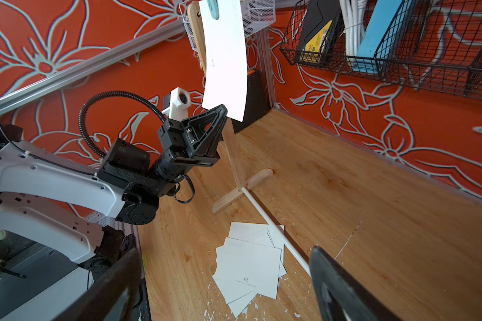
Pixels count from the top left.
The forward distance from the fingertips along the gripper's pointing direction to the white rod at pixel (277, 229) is 27.2 cm.
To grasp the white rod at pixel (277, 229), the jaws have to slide right.
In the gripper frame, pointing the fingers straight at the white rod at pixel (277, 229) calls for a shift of 12.4 cm right and 28.2 cm down.
